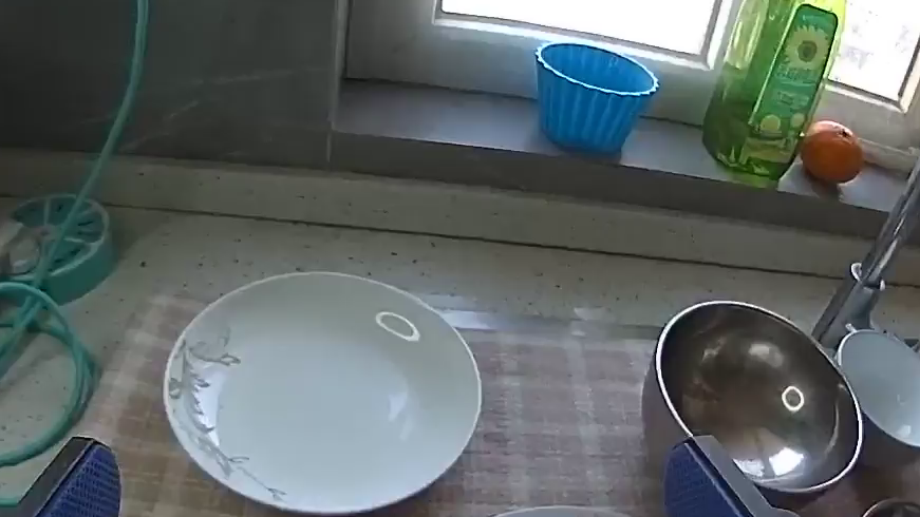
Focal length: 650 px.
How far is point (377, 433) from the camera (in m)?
0.367
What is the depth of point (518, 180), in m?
0.550
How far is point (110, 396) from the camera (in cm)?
35.1
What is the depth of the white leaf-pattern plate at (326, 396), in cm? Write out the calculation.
Real span ≈ 17.9 cm
Opposite edges: (164, 393), (480, 393)
Span in pixels = 480 - 164 = 316 px
Distance = focal length * real span / span in pixels = 650 * 17.9 / 316 = 36.8 cm
